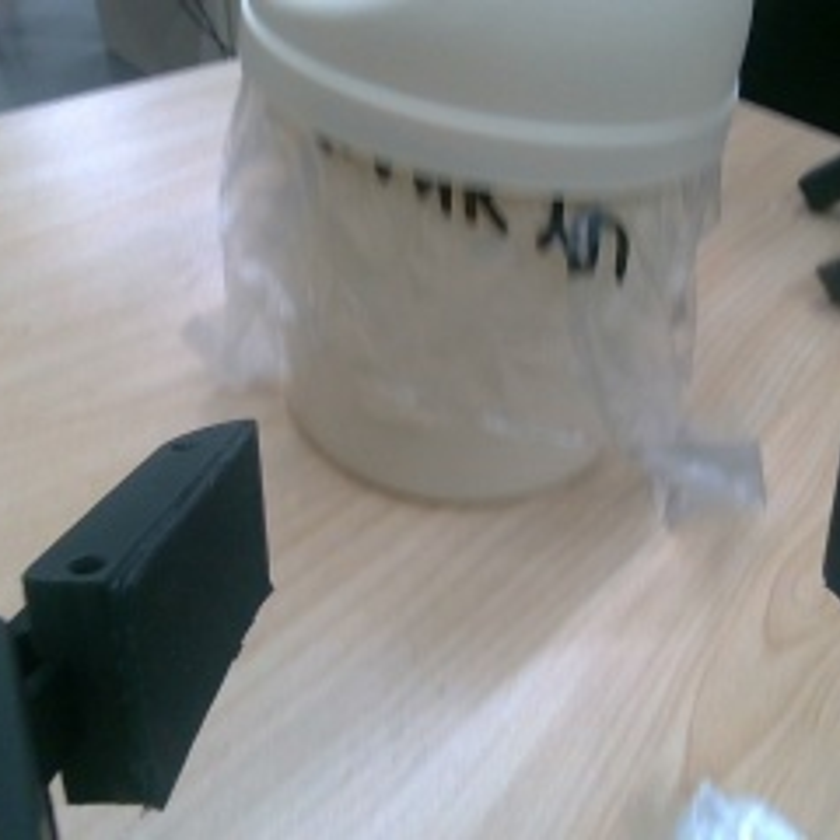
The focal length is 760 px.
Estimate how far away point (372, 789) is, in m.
0.188
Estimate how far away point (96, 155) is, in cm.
40.0
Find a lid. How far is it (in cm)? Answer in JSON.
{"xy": [530, 96], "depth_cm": 15.8}
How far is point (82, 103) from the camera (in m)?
0.441
